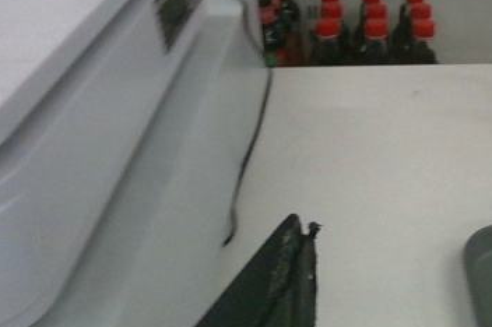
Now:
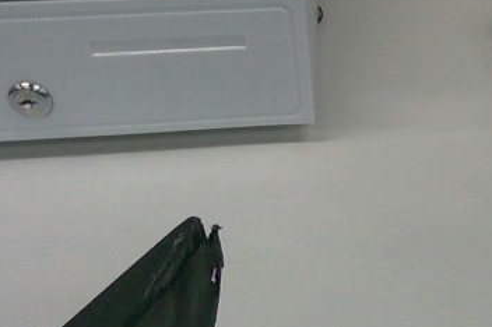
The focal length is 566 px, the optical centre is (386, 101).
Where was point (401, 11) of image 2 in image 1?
[336, 217]
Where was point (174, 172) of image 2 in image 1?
out of view
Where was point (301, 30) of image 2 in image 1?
out of view
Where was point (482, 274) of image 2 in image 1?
out of view
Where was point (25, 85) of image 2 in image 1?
out of view
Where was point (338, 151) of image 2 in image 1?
out of view
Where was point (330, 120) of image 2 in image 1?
out of view
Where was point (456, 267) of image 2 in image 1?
out of view
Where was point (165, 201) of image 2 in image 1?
out of view
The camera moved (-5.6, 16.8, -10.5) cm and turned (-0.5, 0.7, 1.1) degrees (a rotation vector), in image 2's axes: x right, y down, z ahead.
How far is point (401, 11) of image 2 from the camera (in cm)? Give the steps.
In image 1: (336, 217)
Lens distortion: small
Without the rotation = (336, 217) rotated by (0.5, -0.7, -1.1) degrees = (331, 213)
Parallax in y = 213 - 11 = 202 px
Pixels from centre = 213 - 101 = 112 px
Depth = (focal length * move down - pixels from centre * move ahead) / parallax = (566 * 16.8 - 112 * (-10.5)) / 202 = (9508.8 - (-1176)) / 202 = 10684.8 / 202 = 52.9 cm
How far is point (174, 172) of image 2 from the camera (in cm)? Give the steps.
In image 1: out of view, so can't triangulate
Depth: about 31.6 cm
